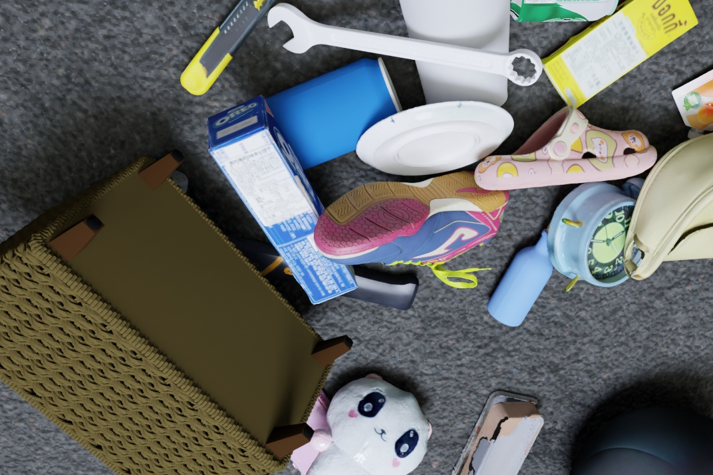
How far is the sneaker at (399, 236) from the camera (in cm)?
62.0
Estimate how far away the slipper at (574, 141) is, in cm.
63.7
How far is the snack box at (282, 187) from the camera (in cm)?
59.1
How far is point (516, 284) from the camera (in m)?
0.70
